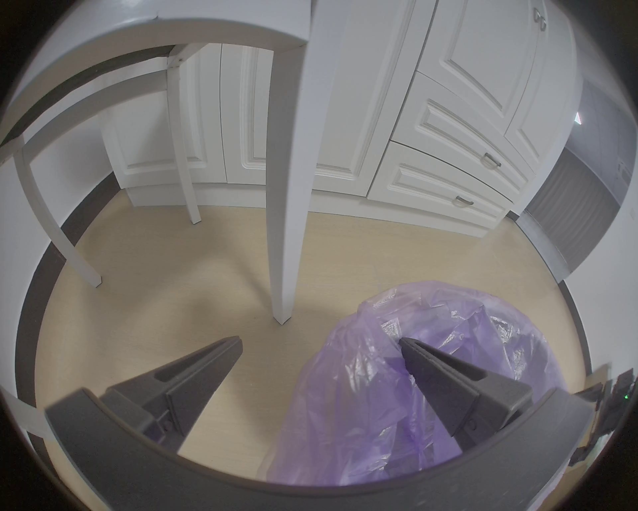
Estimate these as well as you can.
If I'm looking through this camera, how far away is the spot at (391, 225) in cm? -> The depth is 58.1 cm.
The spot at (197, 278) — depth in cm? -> It's about 32.3 cm away.
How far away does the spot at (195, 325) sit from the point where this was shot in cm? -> Roughly 26.4 cm.
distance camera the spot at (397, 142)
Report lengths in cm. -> 36.4 cm.
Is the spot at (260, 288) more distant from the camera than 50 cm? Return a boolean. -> false
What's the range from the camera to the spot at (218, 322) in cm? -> Around 28.0 cm.
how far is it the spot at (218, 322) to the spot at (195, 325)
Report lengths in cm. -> It's about 4.5 cm.
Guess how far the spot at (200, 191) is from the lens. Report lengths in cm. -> The camera is 42.2 cm from the spot at (200, 191).
